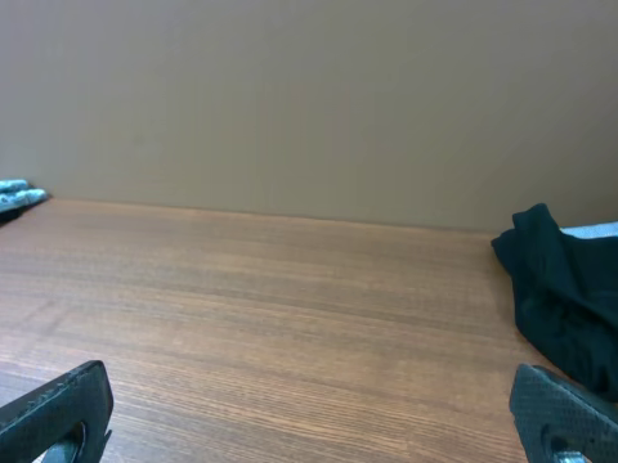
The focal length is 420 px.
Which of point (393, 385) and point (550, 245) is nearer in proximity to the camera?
point (393, 385)

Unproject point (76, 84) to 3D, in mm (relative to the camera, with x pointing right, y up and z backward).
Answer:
(-361, 229, -653)

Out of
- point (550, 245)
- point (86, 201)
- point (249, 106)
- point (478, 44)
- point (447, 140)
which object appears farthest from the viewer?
point (86, 201)

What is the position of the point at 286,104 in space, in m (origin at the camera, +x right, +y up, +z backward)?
(-0.031, 0.176, -0.580)

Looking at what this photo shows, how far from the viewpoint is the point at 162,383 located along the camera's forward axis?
0.36 m

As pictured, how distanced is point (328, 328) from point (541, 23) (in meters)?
0.41

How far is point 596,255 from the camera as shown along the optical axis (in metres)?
0.44

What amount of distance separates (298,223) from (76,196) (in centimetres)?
42.7

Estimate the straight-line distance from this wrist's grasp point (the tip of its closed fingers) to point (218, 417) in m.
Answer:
0.26

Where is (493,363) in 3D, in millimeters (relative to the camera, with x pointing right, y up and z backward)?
(163, -116, -361)

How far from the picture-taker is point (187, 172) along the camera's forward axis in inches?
26.72

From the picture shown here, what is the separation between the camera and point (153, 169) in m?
0.69

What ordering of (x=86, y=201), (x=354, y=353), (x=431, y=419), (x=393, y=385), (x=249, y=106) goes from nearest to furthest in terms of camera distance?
(x=431, y=419)
(x=393, y=385)
(x=354, y=353)
(x=249, y=106)
(x=86, y=201)

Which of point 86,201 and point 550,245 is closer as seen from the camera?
point 550,245

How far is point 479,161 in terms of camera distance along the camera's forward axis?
54.7 cm

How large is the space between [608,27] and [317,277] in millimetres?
423

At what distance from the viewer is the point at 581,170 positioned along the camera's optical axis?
1.700 ft

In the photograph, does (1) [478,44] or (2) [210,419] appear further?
(1) [478,44]

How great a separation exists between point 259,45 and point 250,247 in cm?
26.9

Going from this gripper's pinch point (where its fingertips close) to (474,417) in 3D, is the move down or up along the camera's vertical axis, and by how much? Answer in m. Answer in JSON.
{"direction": "down", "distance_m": 0.106}

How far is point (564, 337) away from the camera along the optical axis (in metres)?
0.36

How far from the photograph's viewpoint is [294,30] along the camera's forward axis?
1.738 feet

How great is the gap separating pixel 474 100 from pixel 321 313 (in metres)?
0.32

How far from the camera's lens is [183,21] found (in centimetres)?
56.2

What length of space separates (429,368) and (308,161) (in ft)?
1.16

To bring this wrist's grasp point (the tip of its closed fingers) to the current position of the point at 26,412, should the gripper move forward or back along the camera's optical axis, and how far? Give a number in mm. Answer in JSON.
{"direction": "back", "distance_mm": 26}

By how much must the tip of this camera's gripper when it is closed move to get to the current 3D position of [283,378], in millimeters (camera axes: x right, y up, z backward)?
(-23, -91, -262)
